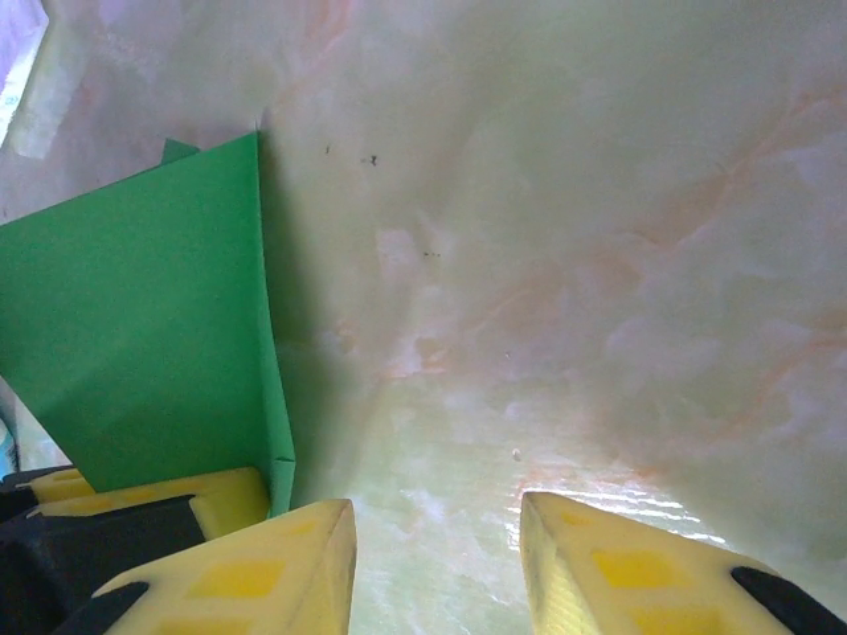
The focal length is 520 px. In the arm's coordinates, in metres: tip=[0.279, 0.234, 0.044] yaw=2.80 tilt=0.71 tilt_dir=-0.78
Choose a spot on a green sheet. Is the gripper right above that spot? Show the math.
Green sheet: pixel (136, 343)
Going straight down, the gripper lands at: (522, 458)
Offset right in the image ~ -0.112 m
Offset up in the image ~ 0.022 m
Image right, in the arm's axes = (cos(yaw), sin(yaw)) = (cos(2.80), sin(2.80)) = (-0.942, 0.335)
Image up, in the arm's axes = (-sin(yaw), cos(yaw)) = (-0.335, -0.942)
Move = offset right * image right + offset up * image up = -0.112 * (-0.942, 0.335) + 0.022 * (-0.335, -0.942) = (0.098, -0.058) m
New position = tip + move = (0.279, 0.234) + (0.098, -0.058) = (0.377, 0.176) m
Length of the move = sqrt(0.098**2 + (-0.058)**2) = 0.114 m
Lined up (within 0.02 m)? 0.114 >= 0.02, so no
